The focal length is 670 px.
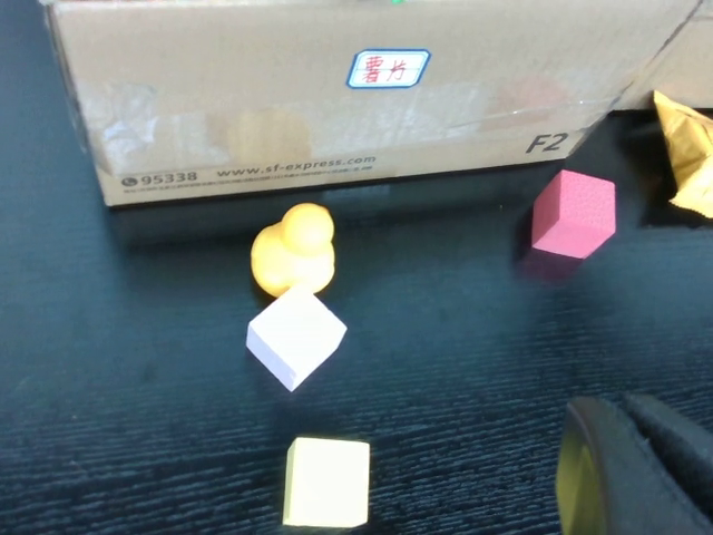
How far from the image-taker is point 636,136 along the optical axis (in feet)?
1.652

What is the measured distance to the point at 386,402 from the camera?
0.375m

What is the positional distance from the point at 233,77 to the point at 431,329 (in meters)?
0.185

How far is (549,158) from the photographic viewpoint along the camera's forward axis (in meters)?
0.469

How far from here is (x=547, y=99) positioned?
1.280 ft

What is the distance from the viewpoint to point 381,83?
33.5cm

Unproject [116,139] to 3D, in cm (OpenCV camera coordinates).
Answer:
(-11.3, -6.6, 32.7)

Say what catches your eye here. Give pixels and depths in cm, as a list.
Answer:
- yellow block (325,480): 31.6 cm

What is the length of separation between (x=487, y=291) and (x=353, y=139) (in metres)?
0.127

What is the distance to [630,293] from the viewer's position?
0.440 meters

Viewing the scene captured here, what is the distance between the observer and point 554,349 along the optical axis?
41.1cm

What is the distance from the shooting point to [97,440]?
0.338 meters

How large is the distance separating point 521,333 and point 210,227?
0.199 metres

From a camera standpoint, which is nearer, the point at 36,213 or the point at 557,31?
the point at 557,31

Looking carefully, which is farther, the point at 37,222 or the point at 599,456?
the point at 37,222

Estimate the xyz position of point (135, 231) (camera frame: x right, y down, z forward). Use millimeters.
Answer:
(-125, -27, 391)

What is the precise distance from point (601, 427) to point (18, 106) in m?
0.414
